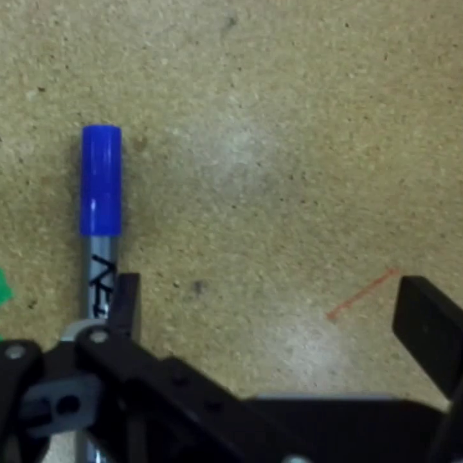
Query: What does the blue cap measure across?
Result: Around 16 millimeters
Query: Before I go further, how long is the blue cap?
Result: Around 44 millimeters
